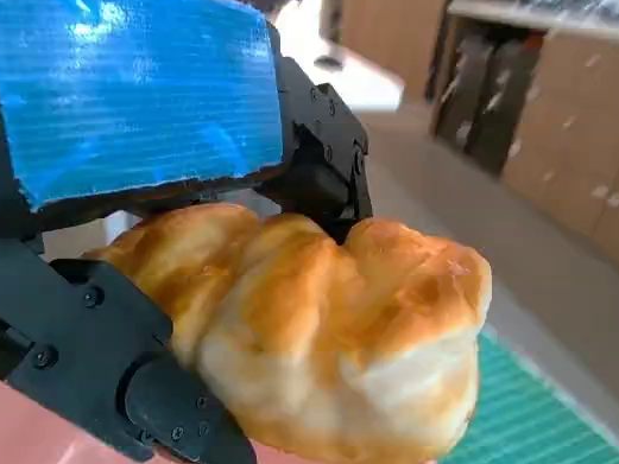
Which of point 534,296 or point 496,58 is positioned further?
point 496,58

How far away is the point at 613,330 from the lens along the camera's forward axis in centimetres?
158.3

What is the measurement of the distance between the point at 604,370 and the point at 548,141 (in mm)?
1244

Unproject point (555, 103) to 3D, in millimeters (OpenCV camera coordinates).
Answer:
(1148, -600, 2242)

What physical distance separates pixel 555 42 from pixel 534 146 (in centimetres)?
48.6

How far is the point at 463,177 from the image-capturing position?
272.4 centimetres

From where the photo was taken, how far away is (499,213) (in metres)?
2.324

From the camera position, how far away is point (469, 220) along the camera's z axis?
2.234 metres

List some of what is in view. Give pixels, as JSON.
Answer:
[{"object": "roll", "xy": [322, 337]}]

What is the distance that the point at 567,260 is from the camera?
1.962 m

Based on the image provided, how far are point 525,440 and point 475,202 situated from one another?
2.260 metres

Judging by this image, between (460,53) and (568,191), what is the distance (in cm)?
130.8

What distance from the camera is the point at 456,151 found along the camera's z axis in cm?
310.9

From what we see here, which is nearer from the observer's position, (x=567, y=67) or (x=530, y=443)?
(x=530, y=443)

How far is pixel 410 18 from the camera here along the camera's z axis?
3.552 metres

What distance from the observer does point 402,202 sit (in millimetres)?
2349

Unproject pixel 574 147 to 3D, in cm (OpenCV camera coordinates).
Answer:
(117.5, -37.4, 213.1)

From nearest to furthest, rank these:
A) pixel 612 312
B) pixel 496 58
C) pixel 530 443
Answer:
pixel 530 443 < pixel 612 312 < pixel 496 58
